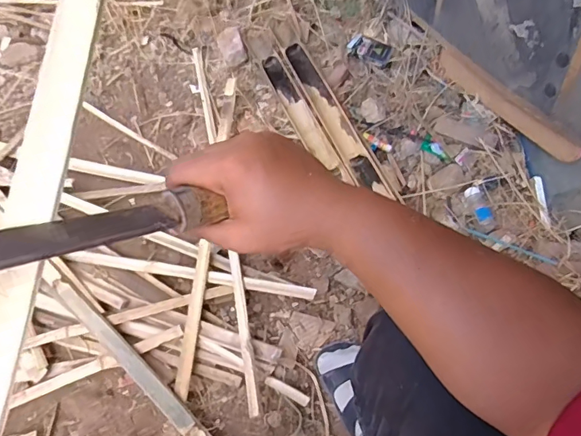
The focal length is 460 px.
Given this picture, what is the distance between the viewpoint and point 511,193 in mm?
913

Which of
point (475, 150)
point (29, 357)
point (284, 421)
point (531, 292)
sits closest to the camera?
point (531, 292)

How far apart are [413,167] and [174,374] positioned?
0.626m

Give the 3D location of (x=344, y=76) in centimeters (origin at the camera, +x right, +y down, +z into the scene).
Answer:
(13.5, -34.2, 109.9)

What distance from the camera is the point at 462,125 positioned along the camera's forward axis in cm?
99.1

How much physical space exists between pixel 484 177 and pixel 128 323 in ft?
2.487

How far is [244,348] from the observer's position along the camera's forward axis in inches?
30.86

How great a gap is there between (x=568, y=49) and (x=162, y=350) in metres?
0.882

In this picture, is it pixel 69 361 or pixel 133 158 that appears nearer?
pixel 69 361

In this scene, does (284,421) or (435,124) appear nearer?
(284,421)

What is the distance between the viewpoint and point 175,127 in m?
1.164

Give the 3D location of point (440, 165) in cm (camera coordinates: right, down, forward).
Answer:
(33.2, -11.6, 97.2)

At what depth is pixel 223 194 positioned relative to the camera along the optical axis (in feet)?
1.101

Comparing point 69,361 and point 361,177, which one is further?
point 361,177

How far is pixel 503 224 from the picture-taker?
87.6 cm

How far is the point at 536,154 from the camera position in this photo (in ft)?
2.965

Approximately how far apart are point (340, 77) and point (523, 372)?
92.2 cm

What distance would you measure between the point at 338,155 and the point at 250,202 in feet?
2.267

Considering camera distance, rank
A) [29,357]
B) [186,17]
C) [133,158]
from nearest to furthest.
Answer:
[29,357]
[133,158]
[186,17]

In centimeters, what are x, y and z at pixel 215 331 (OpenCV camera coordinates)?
(-12.5, 20.0, 84.5)

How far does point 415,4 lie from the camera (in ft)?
3.784

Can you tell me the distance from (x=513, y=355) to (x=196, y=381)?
2.125 feet

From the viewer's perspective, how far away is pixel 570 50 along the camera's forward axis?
2.379 feet
